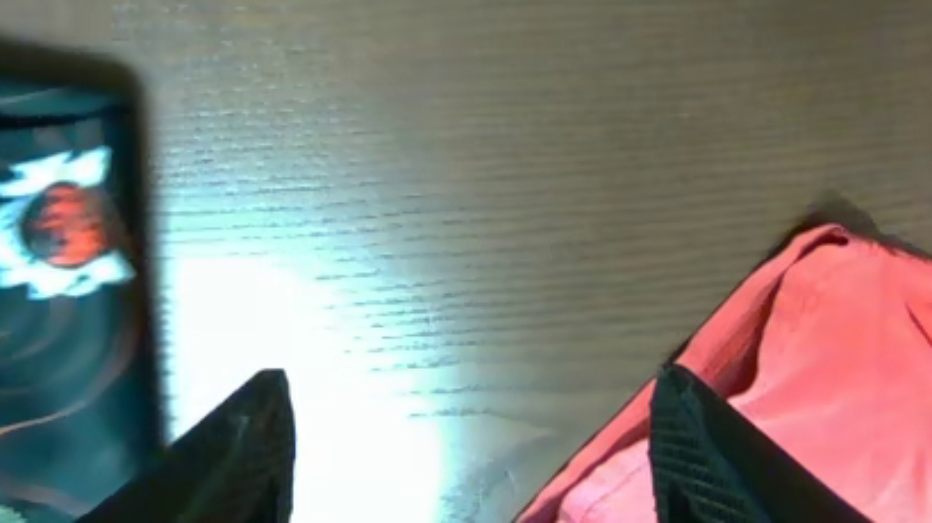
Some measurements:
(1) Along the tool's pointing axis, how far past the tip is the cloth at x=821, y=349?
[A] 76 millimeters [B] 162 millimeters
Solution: B
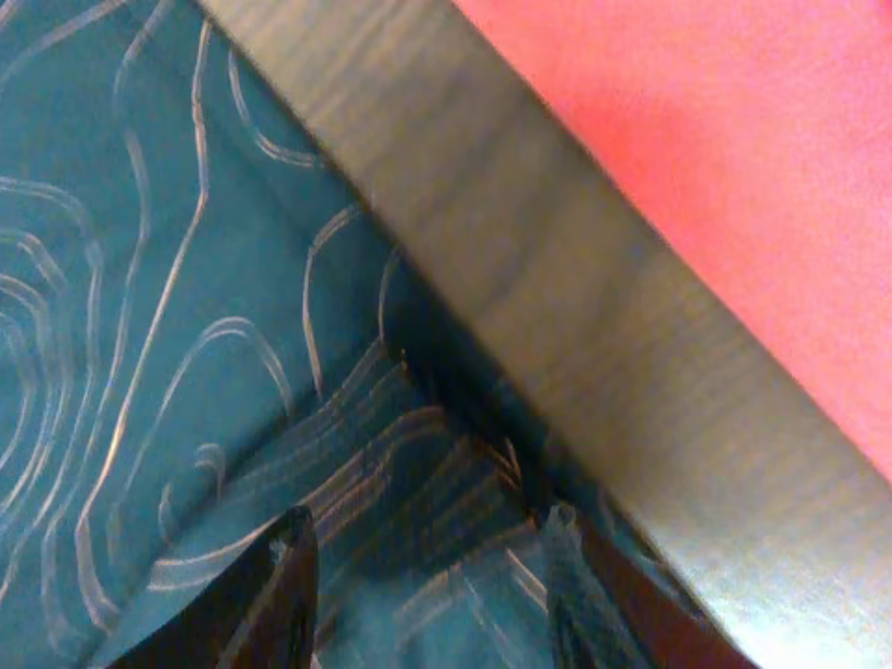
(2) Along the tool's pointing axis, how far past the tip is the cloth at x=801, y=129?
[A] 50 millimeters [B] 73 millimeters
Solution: A
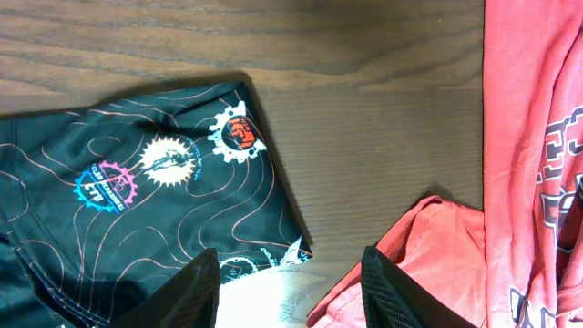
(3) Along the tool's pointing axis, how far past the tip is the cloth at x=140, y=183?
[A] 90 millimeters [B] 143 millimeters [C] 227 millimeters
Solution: B
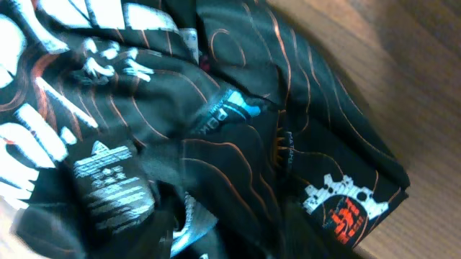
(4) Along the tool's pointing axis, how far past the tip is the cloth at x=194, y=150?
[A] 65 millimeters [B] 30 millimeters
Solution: B
